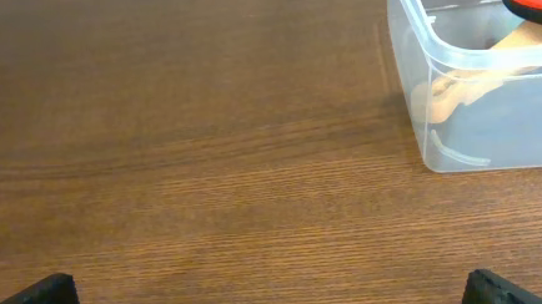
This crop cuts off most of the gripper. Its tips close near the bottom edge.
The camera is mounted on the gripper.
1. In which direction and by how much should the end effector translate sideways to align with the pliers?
Right: 170 millimeters
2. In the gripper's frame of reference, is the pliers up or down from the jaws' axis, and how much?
Up: 39 millimeters
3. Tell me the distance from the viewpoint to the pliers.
258 millimeters
